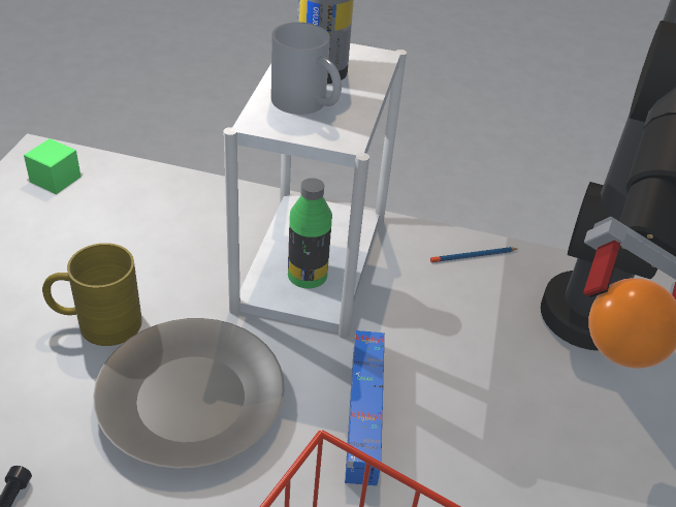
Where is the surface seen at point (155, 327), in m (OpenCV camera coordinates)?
(-0.235, 0.095, 1.053)

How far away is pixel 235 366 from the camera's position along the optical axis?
1039 mm

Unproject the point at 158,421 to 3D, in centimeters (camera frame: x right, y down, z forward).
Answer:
(-21.3, 19.9, 97.2)

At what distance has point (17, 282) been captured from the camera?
44.50 inches

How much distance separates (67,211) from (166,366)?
0.35 metres

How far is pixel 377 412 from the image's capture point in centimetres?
95.3

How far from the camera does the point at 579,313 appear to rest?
110.6 cm

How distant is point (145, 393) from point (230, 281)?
0.589ft

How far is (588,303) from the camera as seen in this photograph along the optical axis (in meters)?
1.09

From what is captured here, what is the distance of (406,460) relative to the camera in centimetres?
96.0

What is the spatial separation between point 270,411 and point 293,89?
1.239 ft

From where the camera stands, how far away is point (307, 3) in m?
0.95

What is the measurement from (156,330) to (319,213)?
0.26 metres

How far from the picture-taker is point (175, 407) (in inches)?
38.93

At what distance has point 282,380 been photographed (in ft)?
3.29

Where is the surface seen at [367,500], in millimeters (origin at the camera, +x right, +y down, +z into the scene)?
(34, 276, 918)

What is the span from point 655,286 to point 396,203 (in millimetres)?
2149

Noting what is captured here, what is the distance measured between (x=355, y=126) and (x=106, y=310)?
0.38m
